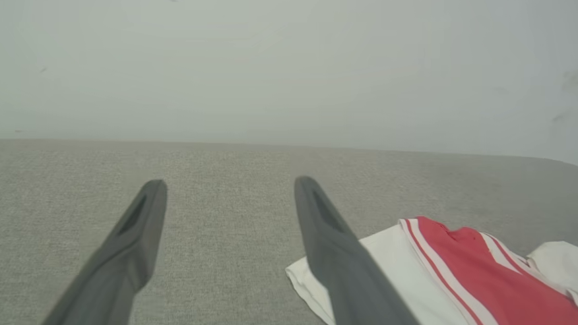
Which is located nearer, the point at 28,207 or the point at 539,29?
the point at 28,207

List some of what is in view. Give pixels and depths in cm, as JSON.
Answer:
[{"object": "garment", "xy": [485, 306], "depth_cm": 23.8}]

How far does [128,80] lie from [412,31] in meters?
0.488

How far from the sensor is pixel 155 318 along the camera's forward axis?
195 millimetres

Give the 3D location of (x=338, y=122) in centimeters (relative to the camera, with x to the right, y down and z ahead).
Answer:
(9.2, -7.7, 63.8)

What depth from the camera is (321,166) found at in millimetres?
412

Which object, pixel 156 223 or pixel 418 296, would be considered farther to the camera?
pixel 418 296

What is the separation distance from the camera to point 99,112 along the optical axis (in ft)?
1.693

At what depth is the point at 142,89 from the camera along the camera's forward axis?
0.516 meters

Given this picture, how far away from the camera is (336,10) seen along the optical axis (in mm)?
535

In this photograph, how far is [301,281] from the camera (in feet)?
0.795

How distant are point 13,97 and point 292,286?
547mm

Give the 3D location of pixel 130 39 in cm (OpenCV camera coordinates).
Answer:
(-24.5, -19.3, 47.6)

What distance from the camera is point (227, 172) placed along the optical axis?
362 millimetres

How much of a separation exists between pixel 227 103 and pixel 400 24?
1.057ft

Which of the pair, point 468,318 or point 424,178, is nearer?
point 468,318

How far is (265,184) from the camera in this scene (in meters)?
0.350

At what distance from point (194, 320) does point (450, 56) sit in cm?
63.3
